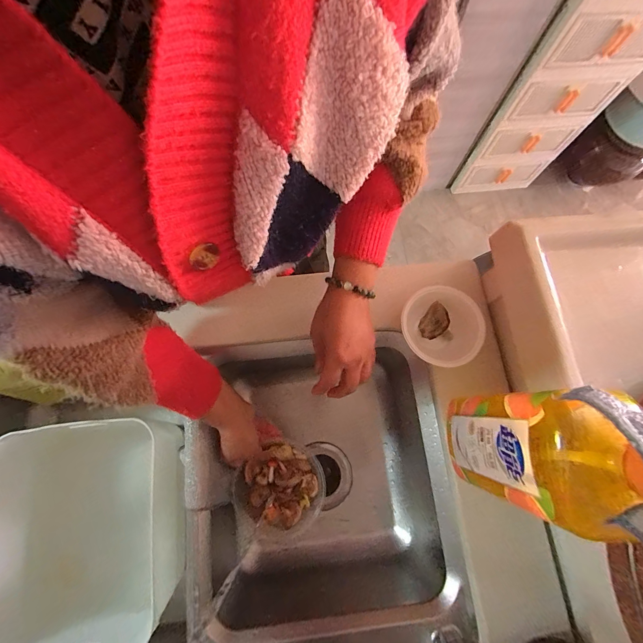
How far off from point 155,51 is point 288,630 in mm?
555

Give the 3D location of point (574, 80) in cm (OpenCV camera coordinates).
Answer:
(80.2, -76.3, 100.3)

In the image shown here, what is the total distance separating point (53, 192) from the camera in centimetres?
17.0

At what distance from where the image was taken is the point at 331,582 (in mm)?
509

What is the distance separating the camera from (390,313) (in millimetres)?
490

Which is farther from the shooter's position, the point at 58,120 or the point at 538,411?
the point at 538,411

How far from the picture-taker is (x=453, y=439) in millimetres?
400

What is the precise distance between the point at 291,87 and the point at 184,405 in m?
0.333

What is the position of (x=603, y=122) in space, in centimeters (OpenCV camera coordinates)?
(116.2, -82.2, 130.5)

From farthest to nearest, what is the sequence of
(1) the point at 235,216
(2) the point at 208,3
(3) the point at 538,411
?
(3) the point at 538,411 → (1) the point at 235,216 → (2) the point at 208,3

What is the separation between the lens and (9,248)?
18.4cm

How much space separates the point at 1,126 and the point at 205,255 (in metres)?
0.118

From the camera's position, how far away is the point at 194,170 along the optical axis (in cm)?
19.7

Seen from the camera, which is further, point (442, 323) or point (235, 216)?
point (442, 323)

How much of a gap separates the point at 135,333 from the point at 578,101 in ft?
4.968

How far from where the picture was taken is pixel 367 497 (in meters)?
0.568

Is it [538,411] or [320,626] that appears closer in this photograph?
[538,411]

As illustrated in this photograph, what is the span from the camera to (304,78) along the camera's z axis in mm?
187

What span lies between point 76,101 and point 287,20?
0.112 metres

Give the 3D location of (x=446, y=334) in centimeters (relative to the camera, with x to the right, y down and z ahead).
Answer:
(17.9, 1.8, 45.1)

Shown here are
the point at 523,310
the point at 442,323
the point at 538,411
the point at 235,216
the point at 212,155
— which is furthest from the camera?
the point at 442,323

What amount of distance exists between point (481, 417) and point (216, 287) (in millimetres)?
300

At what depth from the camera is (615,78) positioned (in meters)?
1.030
